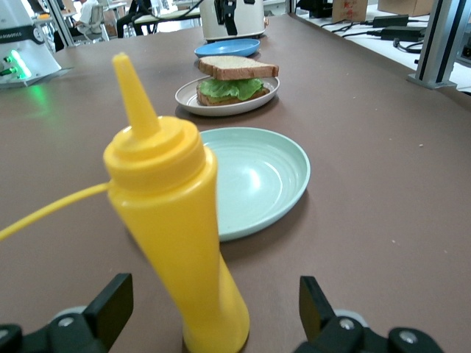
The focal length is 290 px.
Which direction, left or right, aligns the end effector with the yellow squeeze bottle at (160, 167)?
A) left B) right
A) left
Does the mint-green plate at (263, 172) lie closer than 8 cm to the tips of the claw?
A) No B) Yes
A) No
Is the lettuce leaf inside 28 cm of the manipulator's finger tips?
A) Yes B) No
B) No
